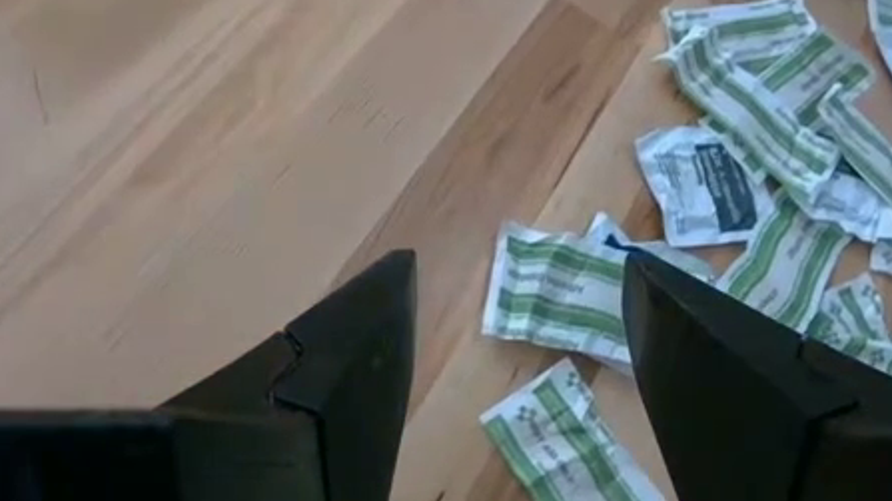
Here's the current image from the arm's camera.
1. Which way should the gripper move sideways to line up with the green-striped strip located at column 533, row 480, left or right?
right
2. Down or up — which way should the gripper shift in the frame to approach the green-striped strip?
down
